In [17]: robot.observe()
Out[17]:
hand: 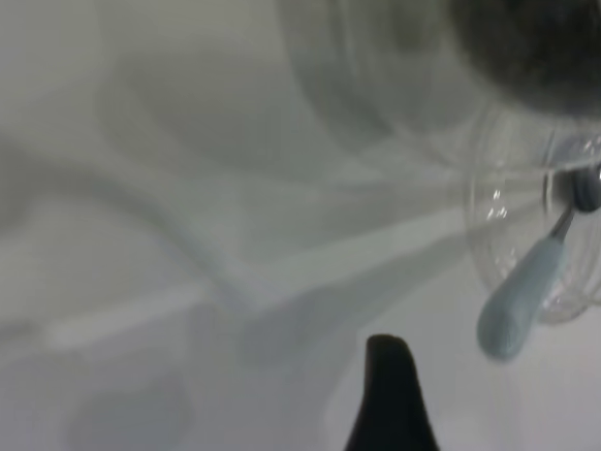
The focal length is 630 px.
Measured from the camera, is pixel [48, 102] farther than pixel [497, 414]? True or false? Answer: False
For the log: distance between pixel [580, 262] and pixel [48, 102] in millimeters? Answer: 220 mm
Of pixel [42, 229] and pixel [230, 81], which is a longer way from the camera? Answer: Pixel [230, 81]
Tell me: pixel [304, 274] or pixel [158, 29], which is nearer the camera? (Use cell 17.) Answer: Pixel [158, 29]
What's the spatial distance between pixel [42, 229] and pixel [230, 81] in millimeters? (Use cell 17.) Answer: 62 mm
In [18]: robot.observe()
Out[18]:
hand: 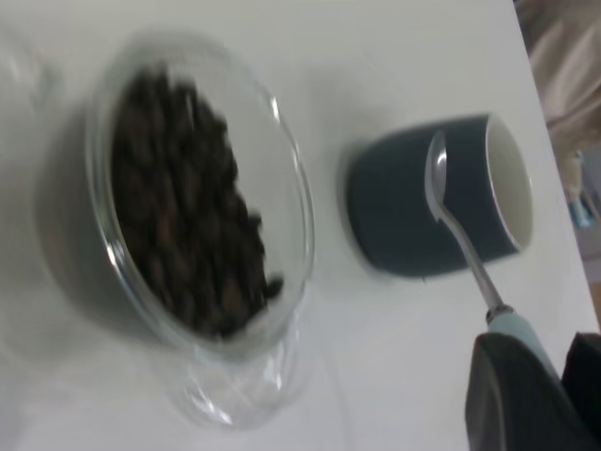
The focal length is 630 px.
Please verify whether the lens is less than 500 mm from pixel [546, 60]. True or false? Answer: False
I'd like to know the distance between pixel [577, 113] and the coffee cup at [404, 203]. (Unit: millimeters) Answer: 880 mm
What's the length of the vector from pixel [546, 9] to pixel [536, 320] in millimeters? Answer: 468 mm
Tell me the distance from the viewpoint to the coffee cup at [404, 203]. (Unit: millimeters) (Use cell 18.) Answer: 363 mm
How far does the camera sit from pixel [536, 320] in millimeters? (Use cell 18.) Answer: 664 mm
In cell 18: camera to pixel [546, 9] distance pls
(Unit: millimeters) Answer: 891 mm
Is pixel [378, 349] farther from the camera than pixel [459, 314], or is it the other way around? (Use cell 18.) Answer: Pixel [459, 314]
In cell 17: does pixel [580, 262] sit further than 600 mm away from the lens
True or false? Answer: False
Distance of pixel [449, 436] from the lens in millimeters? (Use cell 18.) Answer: 449 mm
